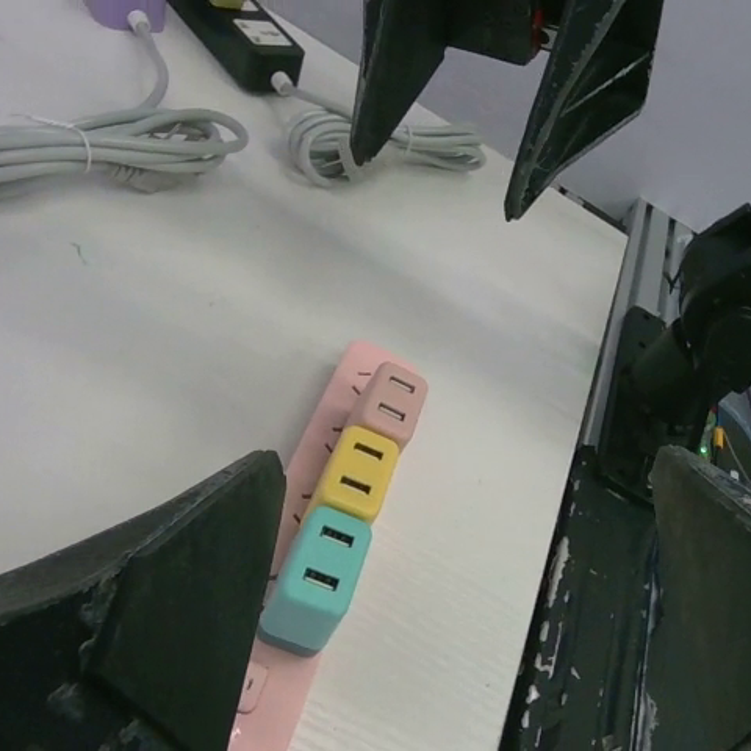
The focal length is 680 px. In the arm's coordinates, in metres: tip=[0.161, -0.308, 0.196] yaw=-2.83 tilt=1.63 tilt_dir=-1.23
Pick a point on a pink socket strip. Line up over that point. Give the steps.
Pink socket strip: at (279, 676)
Going straight down, the gripper lands at: (303, 690)
Gap right in the picture ≈ -0.010 m
Gap up in the picture ≈ 0.003 m
Picture right, in the arm's axes = (cos(yaw), sin(yaw)) = (cos(-2.83), sin(-2.83)) = (-0.952, -0.307)
Picture up, in the arm's axes = (-sin(yaw), cos(yaw)) = (0.307, -0.952)
Move = gap right · picture right + gap up · picture up = -0.010 · (-0.952, -0.307) + 0.003 · (0.307, -0.952) = (0.010, 0.000) m
New position = tip + move = (0.161, -0.308) + (0.010, 0.000) = (0.171, -0.308) m
Length of the move = √(0.010² + 0.000²) = 0.010 m
Lined up already (within 0.02 m)? 0.010 < 0.02, so yes
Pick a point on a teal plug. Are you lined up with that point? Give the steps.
Teal plug: at (307, 609)
Going straight down, the gripper lands at: (303, 690)
Gap right in the picture ≈ -0.011 m
Gap up in the picture ≈ 0.012 m
Picture right, in the arm's axes = (cos(yaw), sin(yaw)) = (cos(-2.83), sin(-2.83)) = (-0.952, -0.307)
Picture up, in the arm's axes = (-sin(yaw), cos(yaw)) = (0.307, -0.952)
Move = gap right · picture right + gap up · picture up = -0.011 · (-0.952, -0.307) + 0.012 · (0.307, -0.952) = (0.014, -0.008) m
New position = tip + move = (0.161, -0.308) + (0.014, -0.008) = (0.175, -0.316) m
Length of the move = √(0.014² + (-0.008)²) = 0.016 m
Lined up (within 0.02 m)? 0.016 < 0.02, so yes
